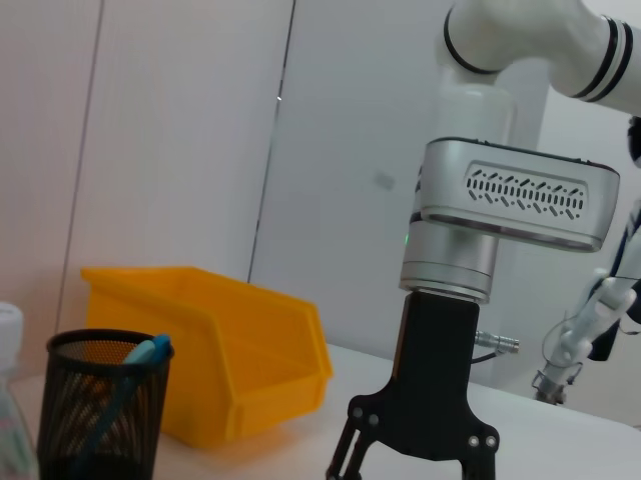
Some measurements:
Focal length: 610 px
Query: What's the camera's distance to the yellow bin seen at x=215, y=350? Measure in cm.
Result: 48.0 cm
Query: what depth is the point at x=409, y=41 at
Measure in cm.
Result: 88.9 cm
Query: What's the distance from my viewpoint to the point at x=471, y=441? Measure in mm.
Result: 332 mm
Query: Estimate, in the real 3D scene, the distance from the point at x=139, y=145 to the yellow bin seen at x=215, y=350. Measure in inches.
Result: 12.0 in
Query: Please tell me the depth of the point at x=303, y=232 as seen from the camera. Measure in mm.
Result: 954 mm
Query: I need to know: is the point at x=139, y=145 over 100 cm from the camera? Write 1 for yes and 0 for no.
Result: 0
